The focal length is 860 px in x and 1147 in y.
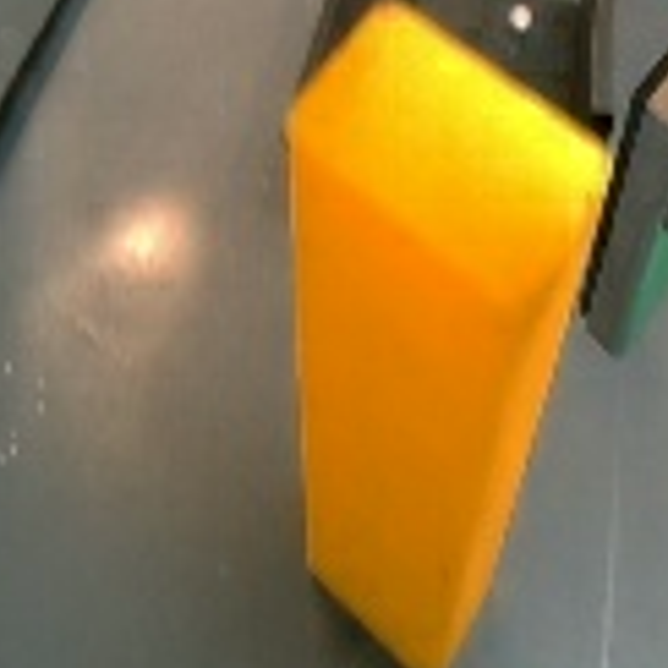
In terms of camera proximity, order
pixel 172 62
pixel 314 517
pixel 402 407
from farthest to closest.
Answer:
1. pixel 172 62
2. pixel 314 517
3. pixel 402 407

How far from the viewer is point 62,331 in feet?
1.00

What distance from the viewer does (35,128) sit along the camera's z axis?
1.127ft

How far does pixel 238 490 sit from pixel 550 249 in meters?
0.17

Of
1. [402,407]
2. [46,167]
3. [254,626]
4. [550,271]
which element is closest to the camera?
[550,271]

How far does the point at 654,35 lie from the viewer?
0.37 m

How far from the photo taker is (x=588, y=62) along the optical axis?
286 millimetres

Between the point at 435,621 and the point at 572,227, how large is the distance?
10.9 centimetres

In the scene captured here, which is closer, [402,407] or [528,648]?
[402,407]

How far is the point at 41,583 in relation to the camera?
269 millimetres

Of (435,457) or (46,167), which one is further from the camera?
(46,167)

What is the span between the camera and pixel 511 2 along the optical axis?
1.196ft

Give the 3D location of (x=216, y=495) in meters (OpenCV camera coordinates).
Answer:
(-0.037, 0.038, 0.280)

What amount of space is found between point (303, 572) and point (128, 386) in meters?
0.08

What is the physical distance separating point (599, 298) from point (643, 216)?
0.052 feet

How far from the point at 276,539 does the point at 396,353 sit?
0.416 feet

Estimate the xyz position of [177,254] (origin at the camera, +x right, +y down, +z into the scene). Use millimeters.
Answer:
(-57, -22, 318)

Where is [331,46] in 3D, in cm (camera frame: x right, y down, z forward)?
(-0.1, -8.1, 31.5)

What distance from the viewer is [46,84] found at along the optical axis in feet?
1.16

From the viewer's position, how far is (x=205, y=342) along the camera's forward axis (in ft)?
0.99

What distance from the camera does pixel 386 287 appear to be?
150mm

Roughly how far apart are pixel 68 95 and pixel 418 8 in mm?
150

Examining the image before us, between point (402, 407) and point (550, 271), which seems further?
point (402, 407)
